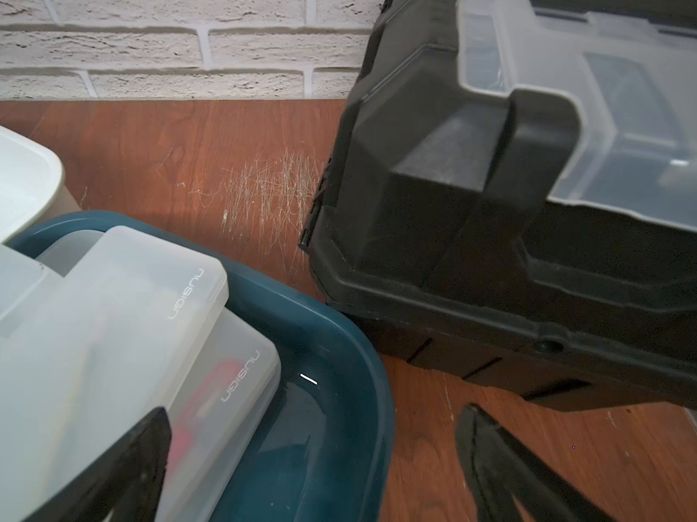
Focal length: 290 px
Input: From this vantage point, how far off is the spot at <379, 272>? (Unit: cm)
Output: roughly 12.7 cm
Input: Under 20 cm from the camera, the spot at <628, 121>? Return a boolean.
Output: true
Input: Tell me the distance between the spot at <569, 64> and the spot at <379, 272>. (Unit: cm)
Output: roughly 9.4 cm
